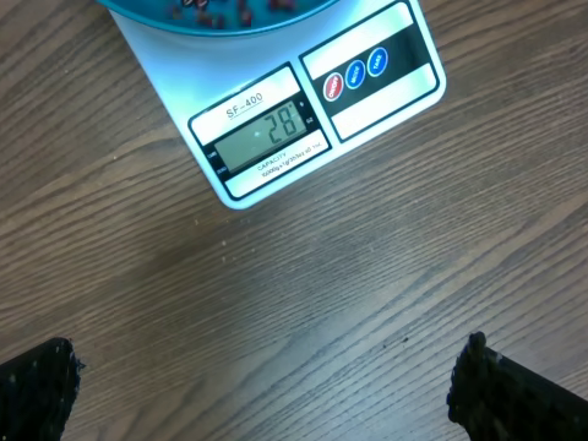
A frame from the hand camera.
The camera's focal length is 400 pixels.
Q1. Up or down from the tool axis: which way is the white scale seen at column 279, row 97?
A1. To aim directly at the white scale seen at column 279, row 97, the end effector must shift, in its own frame, up.

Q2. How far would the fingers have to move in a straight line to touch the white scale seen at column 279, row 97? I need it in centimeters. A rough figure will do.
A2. The Euclidean distance from the gripper fingertips to the white scale is 17 cm.

